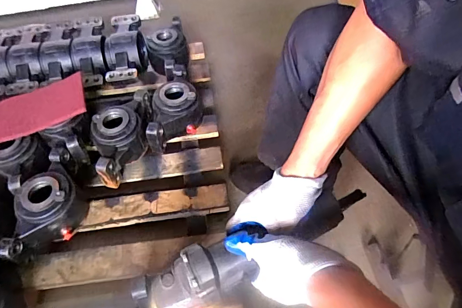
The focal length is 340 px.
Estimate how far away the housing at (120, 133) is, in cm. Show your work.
Opposite edges: (144, 90), (108, 187)
Actual span ≈ 23.8 cm
Span in pixels = √((144 − 108)² + (187 − 90)²) = 103 px
Distance = focal length × actual span / span in pixels = 340 × 23.8 / 103 = 78.6 cm
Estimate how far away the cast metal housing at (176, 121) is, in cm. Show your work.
Opposite edges: (162, 84), (162, 152)
Actual span ≈ 16.1 cm
Span in pixels = 152 − 84 = 68 px
Distance = focal length × actual span / span in pixels = 340 × 16.1 / 68 = 80.5 cm
